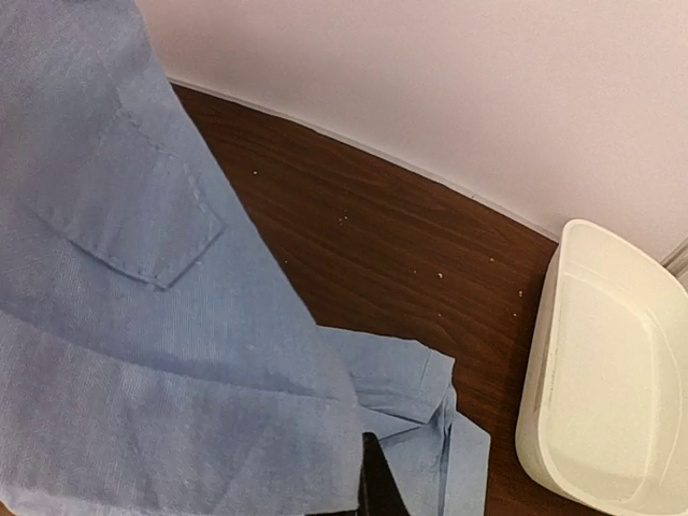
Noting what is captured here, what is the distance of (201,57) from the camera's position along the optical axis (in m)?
0.571

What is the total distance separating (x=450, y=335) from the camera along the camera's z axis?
38.2cm

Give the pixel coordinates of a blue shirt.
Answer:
(161,323)

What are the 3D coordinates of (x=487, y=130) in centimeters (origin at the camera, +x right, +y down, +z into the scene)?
(19.4, -17.5, 46.7)

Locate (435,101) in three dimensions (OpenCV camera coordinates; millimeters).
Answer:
(121, -216, 471)

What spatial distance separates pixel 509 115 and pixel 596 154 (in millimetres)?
136

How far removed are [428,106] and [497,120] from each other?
0.099 m

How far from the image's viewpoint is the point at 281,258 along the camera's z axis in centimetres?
40.7

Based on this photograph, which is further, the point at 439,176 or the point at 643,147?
the point at 439,176

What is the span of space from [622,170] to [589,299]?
190mm

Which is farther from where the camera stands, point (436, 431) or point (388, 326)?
point (388, 326)

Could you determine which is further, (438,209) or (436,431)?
(438,209)

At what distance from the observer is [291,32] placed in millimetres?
477

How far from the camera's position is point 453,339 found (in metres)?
0.379

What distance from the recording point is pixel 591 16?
29.5 cm

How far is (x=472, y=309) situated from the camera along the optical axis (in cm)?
40.7

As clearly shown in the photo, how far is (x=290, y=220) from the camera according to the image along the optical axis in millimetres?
441

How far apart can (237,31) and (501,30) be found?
412mm
